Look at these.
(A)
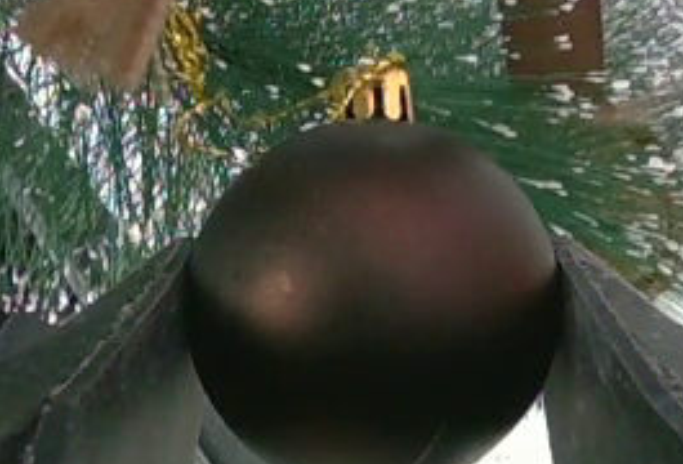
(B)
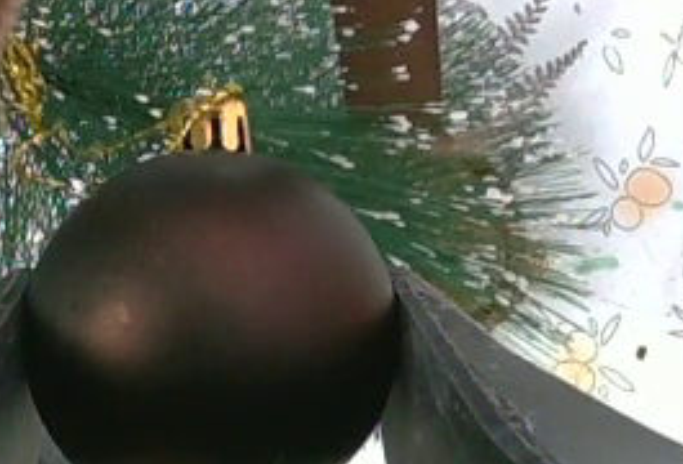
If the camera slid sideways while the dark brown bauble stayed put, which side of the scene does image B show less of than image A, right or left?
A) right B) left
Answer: B)
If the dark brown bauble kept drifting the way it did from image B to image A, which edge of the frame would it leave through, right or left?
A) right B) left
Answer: A)
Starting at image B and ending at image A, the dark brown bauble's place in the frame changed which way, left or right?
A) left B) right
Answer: B)
